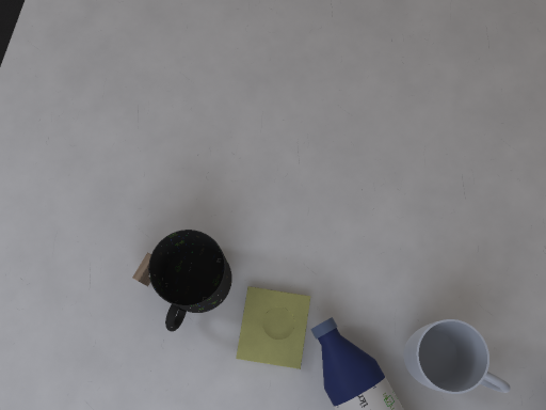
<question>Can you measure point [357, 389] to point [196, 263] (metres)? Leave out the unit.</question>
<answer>0.251</answer>
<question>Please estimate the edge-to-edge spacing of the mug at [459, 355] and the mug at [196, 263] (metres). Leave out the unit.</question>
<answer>0.222</answer>
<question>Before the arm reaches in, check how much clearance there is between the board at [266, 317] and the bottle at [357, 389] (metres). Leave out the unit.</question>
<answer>0.015</answer>
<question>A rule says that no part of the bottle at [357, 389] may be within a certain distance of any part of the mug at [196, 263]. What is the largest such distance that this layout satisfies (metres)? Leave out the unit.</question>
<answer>0.111</answer>
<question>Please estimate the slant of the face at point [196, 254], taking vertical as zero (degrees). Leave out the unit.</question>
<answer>90</answer>
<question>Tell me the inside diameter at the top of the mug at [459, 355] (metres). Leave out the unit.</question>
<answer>0.073</answer>
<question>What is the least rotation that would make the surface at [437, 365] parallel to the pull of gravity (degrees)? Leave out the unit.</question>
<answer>90</answer>
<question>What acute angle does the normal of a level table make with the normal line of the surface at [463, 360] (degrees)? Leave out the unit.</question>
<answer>84</answer>
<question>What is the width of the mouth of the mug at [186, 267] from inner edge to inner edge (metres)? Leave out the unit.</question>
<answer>0.083</answer>
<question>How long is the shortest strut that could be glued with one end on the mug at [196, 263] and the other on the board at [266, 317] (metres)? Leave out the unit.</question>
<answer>0.022</answer>
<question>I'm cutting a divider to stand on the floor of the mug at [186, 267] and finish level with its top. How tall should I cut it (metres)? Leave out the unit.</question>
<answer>0.095</answer>
